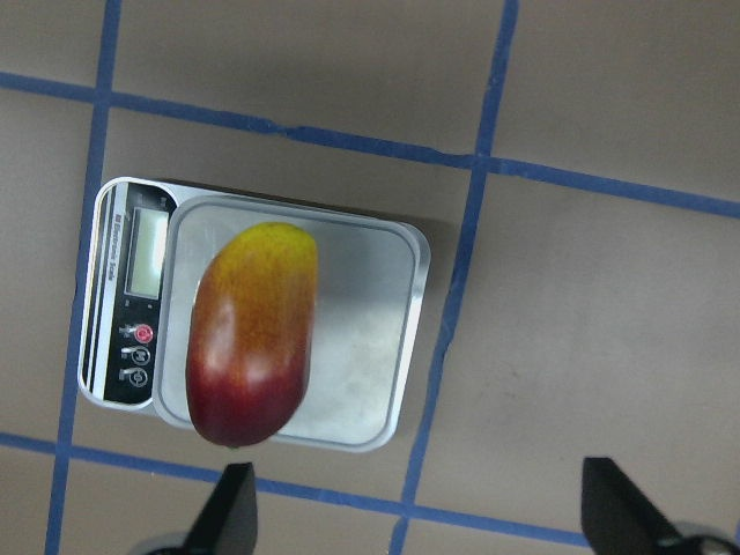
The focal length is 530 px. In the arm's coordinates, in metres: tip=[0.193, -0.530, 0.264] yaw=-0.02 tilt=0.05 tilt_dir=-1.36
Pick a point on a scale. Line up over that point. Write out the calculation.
Scale: pixel (368, 348)
Going straight down, the gripper lands at: (389, 323)
Offset right in the image: about -0.014 m
Offset up in the image: about -0.015 m
Image right, in the arm's axes = (cos(yaw), sin(yaw)) = (cos(-0.02), sin(-0.02)) = (1.000, -0.020)
Image up, in the arm's axes = (-sin(yaw), cos(yaw)) = (0.020, 1.000)
Move = offset right * image right + offset up * image up = -0.014 * (1.000, -0.020) + (-0.015) * (0.020, 1.000) = (-0.014, -0.015) m
New position = tip + move = (0.193, -0.530) + (-0.014, -0.015) = (0.179, -0.545) m
Length of the move = sqrt((-0.014)^2 + (-0.015)^2) = 0.021 m
Already lined up (within 0.02 m)? 0.021 >= 0.02, so no
